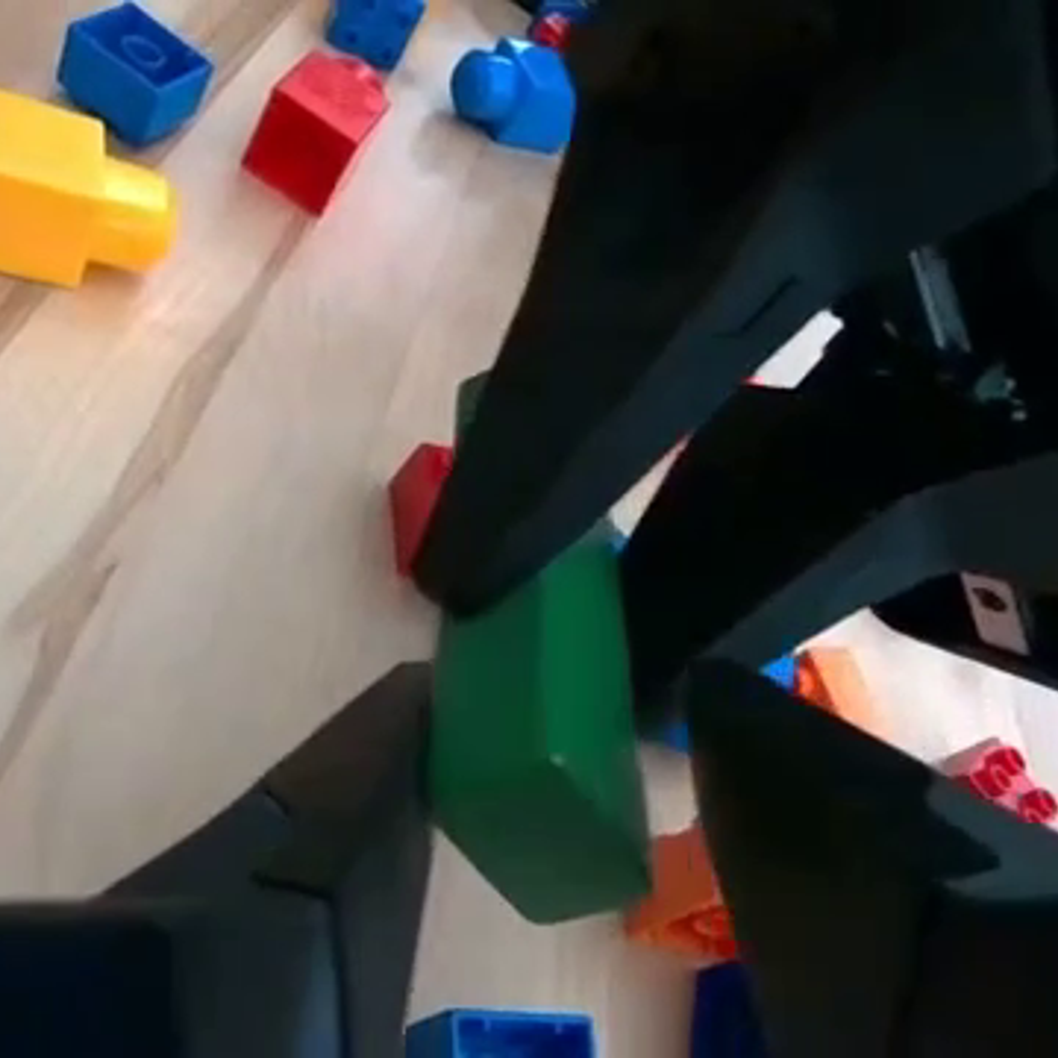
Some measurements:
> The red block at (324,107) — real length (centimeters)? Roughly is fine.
5 centimetres
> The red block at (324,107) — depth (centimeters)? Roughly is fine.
30 centimetres
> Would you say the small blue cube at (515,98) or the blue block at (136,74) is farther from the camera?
the small blue cube
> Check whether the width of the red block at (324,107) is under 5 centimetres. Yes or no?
yes
